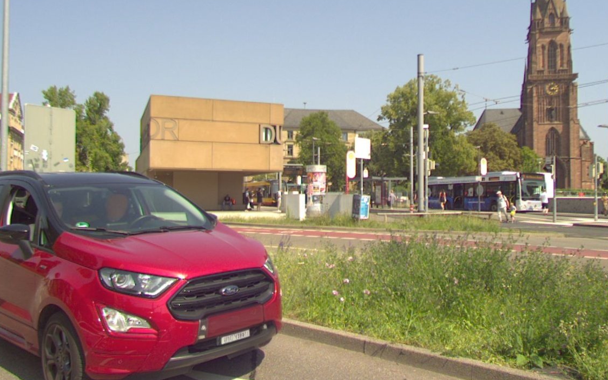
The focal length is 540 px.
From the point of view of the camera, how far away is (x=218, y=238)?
4.32 meters

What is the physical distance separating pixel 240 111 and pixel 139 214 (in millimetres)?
32256

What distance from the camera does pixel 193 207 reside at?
5093mm

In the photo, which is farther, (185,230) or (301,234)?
(301,234)

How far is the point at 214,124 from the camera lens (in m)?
36.7

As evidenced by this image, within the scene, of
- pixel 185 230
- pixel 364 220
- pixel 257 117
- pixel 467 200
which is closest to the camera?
pixel 185 230

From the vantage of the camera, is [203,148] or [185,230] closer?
[185,230]

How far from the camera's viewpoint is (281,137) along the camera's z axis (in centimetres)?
3860

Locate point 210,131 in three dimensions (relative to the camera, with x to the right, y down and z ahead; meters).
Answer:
(-6.32, -3.85, 36.64)

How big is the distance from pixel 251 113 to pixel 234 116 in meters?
1.25

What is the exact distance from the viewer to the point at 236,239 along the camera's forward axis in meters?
4.27

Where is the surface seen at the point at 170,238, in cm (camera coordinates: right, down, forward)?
(-100, 35, 408)

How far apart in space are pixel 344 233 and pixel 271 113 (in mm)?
20372

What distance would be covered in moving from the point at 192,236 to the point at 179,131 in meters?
32.9

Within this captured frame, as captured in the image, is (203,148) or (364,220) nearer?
(364,220)

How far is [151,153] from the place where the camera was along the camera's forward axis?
1391 inches

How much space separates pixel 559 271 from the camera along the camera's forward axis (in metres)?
6.30

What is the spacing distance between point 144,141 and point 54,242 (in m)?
37.9

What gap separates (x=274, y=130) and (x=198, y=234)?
3447cm

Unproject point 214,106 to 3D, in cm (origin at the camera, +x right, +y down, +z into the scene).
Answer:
(-610, -553, 3671)

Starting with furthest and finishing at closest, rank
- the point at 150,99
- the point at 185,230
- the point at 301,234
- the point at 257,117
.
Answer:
the point at 257,117, the point at 150,99, the point at 301,234, the point at 185,230

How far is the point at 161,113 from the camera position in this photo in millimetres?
35596

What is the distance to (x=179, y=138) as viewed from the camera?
35930 mm
